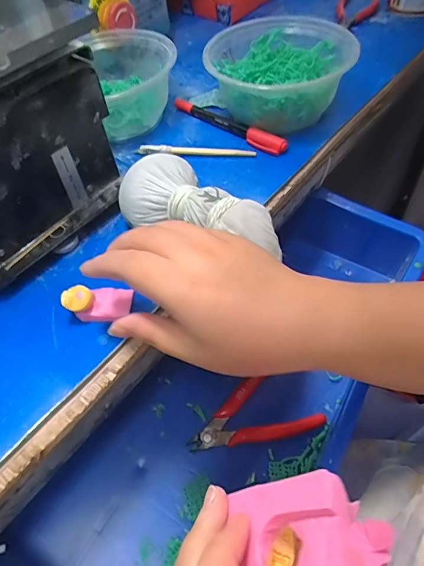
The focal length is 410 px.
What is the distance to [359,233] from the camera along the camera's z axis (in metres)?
0.435

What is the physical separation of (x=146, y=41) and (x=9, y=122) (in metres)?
0.224

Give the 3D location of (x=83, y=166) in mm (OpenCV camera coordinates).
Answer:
(-100, -90, 317)

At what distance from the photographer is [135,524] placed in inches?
13.45

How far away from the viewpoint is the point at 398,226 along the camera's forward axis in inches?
15.77

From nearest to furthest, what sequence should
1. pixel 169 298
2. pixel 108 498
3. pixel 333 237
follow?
pixel 169 298, pixel 108 498, pixel 333 237

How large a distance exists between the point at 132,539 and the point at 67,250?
242 millimetres

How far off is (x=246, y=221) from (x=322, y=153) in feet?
0.514

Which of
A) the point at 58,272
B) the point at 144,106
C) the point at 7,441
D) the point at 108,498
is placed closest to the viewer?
the point at 7,441

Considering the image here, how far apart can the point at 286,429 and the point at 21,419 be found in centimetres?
22.5

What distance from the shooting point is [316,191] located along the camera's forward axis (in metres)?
0.421

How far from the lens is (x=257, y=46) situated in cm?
37.3

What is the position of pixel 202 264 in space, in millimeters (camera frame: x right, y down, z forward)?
(-5, -10, 210)

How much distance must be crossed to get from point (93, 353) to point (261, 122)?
25.3 centimetres

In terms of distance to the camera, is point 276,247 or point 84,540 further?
point 84,540

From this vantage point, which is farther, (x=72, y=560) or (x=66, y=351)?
(x=72, y=560)

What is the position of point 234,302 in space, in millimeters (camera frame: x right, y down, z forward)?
(11, 9, 201)

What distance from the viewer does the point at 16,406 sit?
9.95 inches

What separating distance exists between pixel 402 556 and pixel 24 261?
12.59 inches

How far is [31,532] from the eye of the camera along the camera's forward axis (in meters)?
0.330

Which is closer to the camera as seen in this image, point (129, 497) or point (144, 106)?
point (129, 497)

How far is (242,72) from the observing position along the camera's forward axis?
36.5 cm

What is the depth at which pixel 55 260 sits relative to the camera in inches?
12.63
